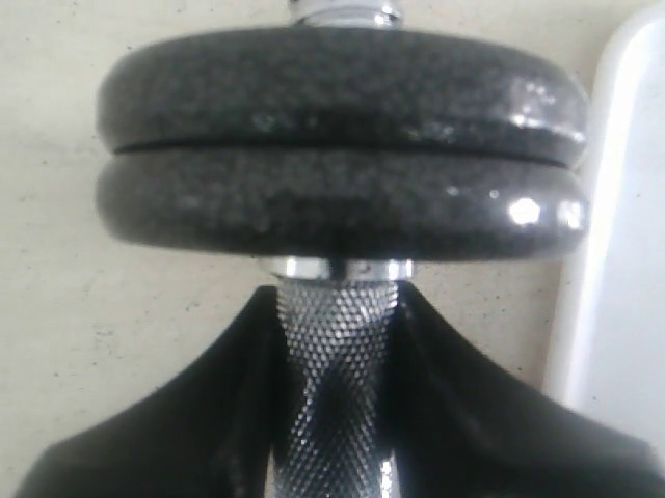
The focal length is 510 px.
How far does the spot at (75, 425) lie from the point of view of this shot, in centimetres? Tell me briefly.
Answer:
The spot at (75, 425) is at a depth of 15.0 centimetres.
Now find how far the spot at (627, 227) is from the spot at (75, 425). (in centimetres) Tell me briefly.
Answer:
distance from the spot at (75, 425) to the spot at (627, 227) is roughly 18.7 centimetres
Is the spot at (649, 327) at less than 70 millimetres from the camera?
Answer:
no
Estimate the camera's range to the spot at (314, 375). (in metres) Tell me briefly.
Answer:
The spot at (314, 375) appears at a camera distance of 0.096 metres.
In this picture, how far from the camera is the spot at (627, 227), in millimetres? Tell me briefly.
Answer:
Looking through the camera, the spot at (627, 227) is about 177 millimetres away.
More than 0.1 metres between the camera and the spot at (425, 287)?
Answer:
yes
